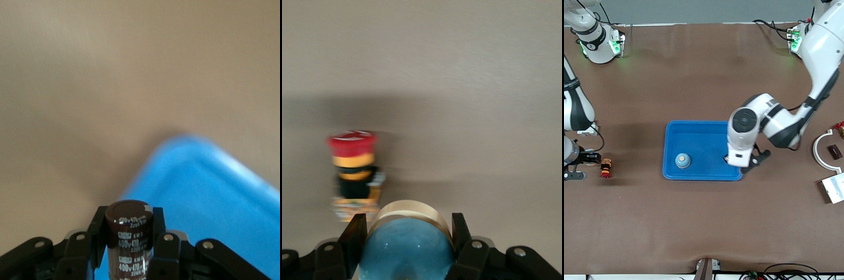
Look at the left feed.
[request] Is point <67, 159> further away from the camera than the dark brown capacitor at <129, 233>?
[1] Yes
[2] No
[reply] [1]
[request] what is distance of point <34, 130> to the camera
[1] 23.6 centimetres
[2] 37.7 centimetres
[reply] [1]
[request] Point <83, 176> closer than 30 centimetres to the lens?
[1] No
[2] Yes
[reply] [2]
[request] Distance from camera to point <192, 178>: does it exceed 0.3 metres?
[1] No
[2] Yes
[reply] [1]
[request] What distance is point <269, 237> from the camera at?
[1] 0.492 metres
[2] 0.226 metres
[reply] [2]
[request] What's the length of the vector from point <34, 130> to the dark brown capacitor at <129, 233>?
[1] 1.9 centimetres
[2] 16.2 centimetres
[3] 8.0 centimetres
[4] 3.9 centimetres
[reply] [2]
